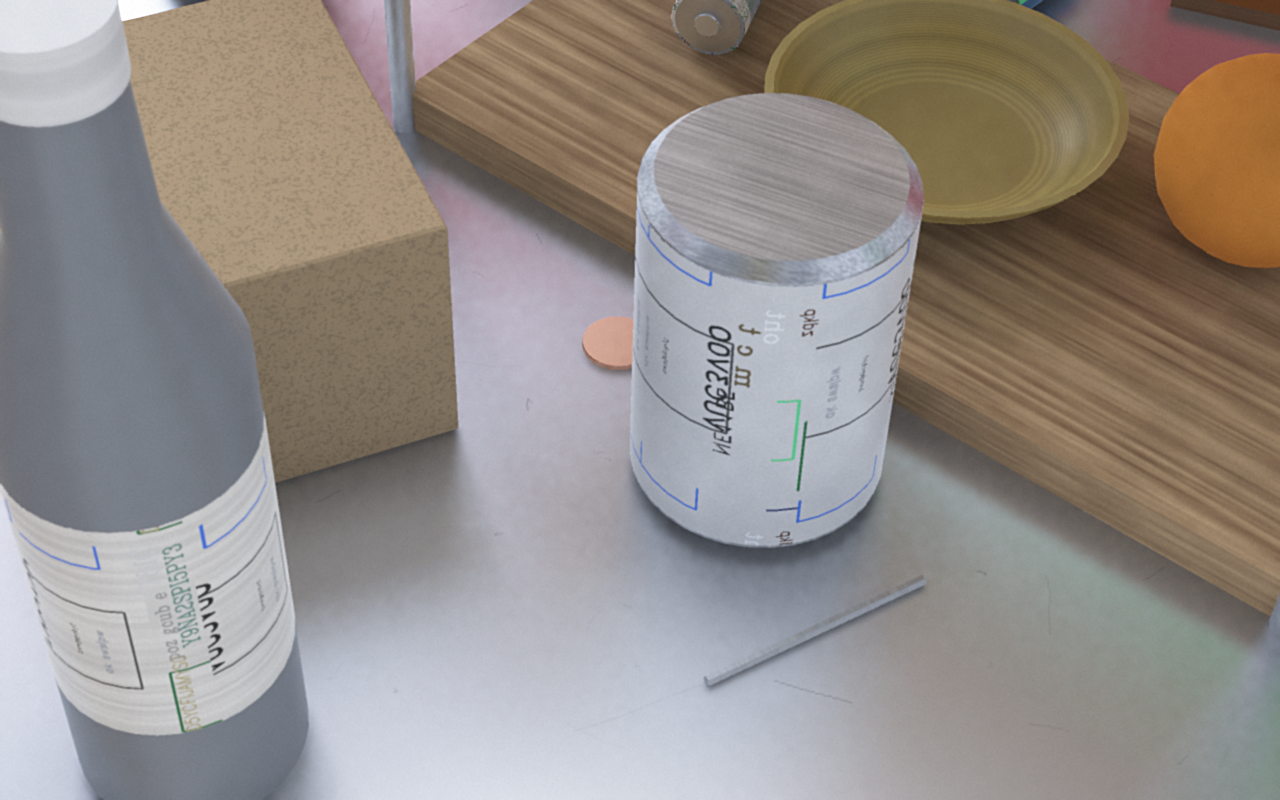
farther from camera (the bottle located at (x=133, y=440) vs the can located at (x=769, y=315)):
the can
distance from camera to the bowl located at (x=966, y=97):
28 in
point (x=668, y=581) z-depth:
24 in
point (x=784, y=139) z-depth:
22 in
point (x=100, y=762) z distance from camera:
21 in
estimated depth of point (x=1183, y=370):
25 in
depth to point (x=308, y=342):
23 in
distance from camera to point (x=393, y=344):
24 in
